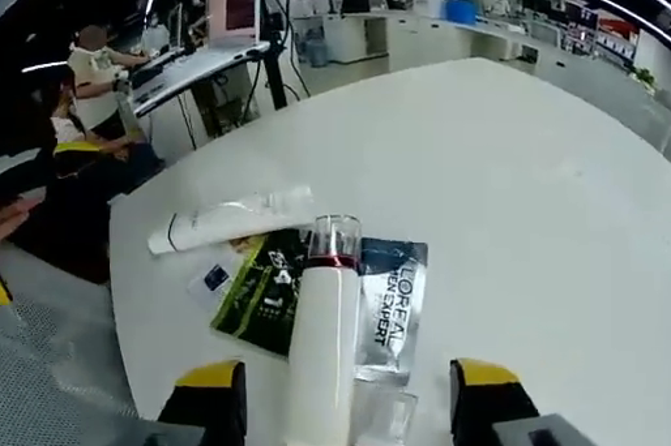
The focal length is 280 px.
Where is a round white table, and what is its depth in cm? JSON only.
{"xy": [559, 191], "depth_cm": 27.0}
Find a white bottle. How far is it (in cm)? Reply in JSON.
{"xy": [324, 354], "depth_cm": 14.1}
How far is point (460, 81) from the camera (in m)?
0.531
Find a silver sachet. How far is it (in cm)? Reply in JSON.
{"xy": [398, 301], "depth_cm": 20.1}
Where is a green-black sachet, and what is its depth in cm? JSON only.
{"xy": [265, 284], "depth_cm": 22.1}
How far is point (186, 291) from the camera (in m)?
0.226
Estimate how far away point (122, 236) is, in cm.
28.9
